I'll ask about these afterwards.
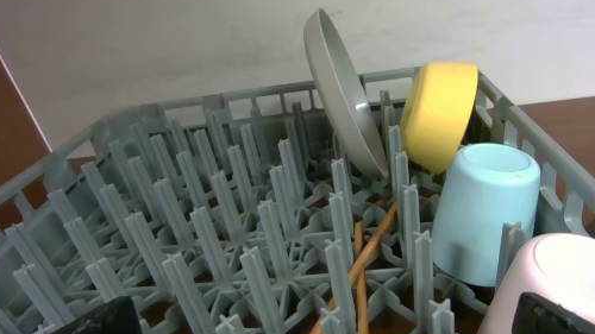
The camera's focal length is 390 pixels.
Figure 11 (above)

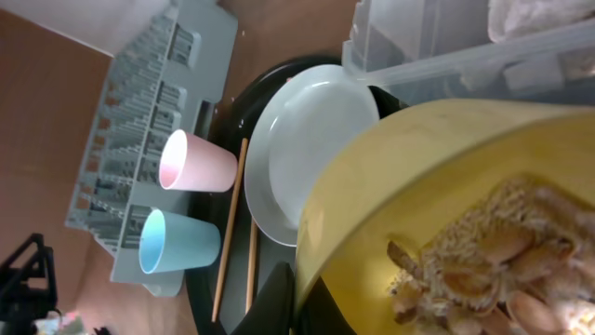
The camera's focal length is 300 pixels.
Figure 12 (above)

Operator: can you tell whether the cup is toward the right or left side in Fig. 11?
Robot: Right
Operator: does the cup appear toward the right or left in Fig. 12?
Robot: Left
